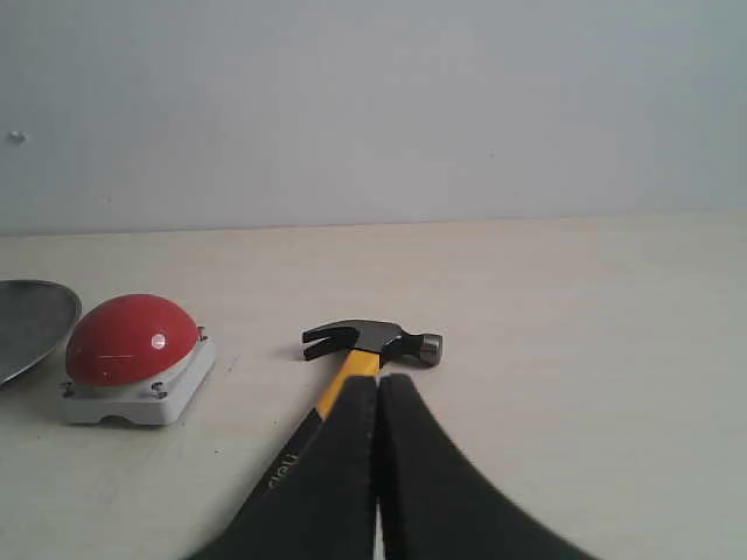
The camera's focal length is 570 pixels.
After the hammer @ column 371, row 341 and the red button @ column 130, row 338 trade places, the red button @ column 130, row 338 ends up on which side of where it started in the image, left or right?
right
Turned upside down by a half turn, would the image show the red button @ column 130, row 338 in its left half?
no
